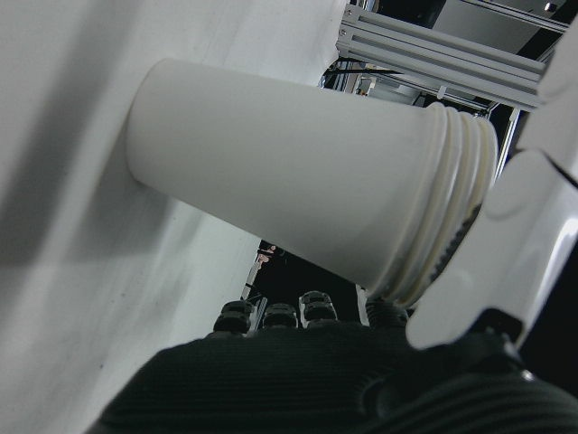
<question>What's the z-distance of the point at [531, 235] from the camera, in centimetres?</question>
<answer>7.2 centimetres.</answer>
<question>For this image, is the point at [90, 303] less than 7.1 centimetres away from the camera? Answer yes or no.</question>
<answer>No.</answer>
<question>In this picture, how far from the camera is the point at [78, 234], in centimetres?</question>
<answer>14.1 centimetres.</answer>
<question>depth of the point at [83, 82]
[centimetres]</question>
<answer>11.8 centimetres.</answer>
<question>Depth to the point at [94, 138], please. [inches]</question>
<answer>5.2 inches.</answer>
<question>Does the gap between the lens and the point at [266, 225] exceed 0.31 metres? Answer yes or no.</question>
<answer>No.</answer>
